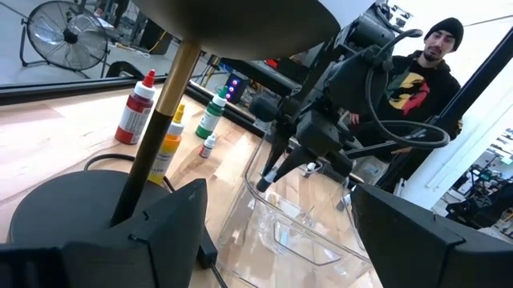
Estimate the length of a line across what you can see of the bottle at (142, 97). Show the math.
Actual size ≈ 12.6 cm
Endpoints: (125, 143), (152, 70)
Apparent size = √((152 − 125)² + (143 − 70)²) = 78 px
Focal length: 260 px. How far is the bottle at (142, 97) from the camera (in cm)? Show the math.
Depth = focal length × actual size / apparent size = 260 × 12.6 / 78 = 42.0 cm
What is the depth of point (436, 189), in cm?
251.6
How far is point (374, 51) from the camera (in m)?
0.29
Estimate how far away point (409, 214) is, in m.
0.08
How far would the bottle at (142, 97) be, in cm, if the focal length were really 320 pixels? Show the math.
Depth = focal length × actual size / apparent size = 320 × 12.6 / 78 = 51.7 cm
